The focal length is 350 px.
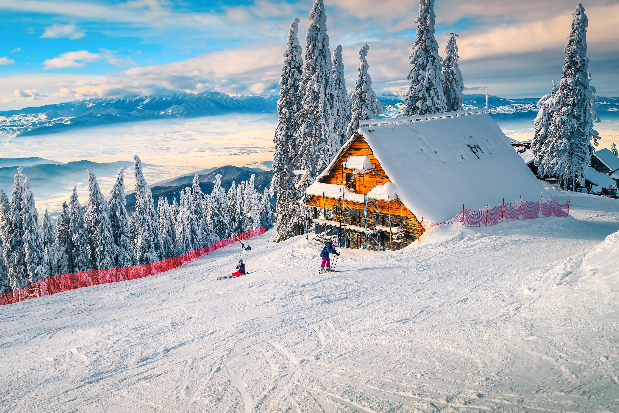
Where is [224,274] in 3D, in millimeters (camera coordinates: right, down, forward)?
(-4780, 3859, 20466)

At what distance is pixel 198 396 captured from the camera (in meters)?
6.92

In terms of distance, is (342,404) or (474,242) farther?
(474,242)

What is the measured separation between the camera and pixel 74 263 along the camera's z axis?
1422 inches

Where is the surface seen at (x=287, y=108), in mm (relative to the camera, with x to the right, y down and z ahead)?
(-1901, -8865, 31529)

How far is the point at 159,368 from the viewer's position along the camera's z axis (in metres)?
8.50

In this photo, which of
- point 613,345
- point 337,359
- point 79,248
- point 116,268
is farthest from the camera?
point 79,248

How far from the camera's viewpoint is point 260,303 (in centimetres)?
1245

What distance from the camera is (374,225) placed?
22.2 m

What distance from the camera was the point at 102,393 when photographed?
7666 millimetres

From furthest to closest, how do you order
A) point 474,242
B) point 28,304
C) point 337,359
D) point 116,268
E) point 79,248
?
point 79,248
point 116,268
point 28,304
point 474,242
point 337,359

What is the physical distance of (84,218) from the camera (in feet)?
117

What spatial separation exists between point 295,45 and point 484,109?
1718cm

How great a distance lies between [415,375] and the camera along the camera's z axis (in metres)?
6.34

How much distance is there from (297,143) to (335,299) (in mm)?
21672

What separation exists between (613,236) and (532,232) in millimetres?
8046

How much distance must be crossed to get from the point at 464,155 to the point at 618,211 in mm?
12997

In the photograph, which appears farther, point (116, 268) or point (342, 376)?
point (116, 268)

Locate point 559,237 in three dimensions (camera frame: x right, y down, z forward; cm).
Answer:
(1273, 156, 1723)

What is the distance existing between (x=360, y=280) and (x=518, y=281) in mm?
5408

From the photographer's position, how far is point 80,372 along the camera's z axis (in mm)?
8901

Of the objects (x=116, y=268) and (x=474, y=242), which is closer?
(x=474, y=242)

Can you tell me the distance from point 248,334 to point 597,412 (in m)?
7.55
